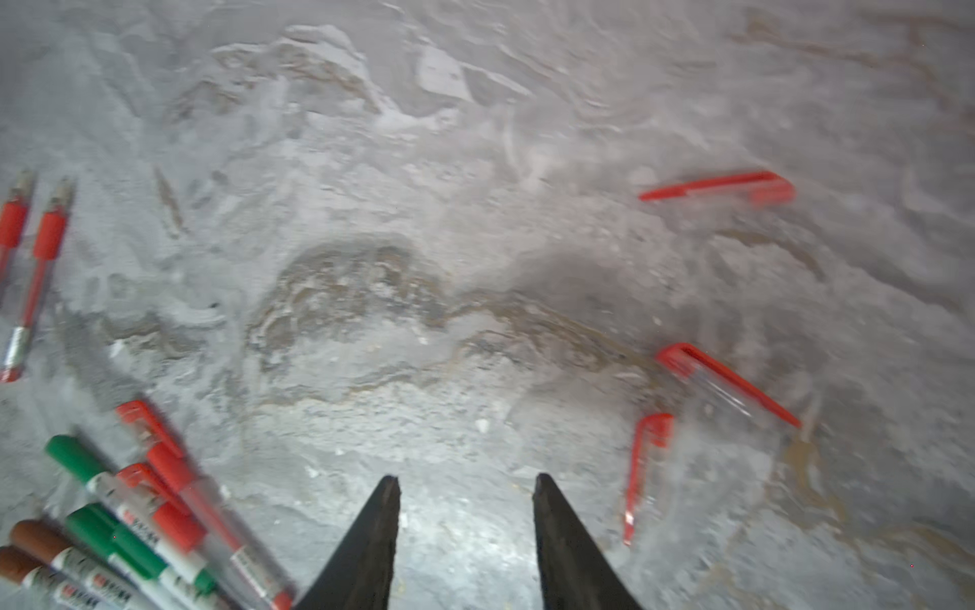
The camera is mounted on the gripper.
Tell me the along-axis distance from the gripper's tips to the red pen cap @ (174, 519).
A: 22.7 centimeters B: 45.5 centimeters C: 11.3 centimeters D: 5.6 centimeters
=> D
how much distance between gripper fingers and the green cap @ (66, 450)
A: 14.6 centimeters B: 28.8 centimeters
=> B
L/R offset to the red pen cap @ (174, 519) from the tips?
A: 16.7 centimeters to the right B: 16.7 centimeters to the left
=> B
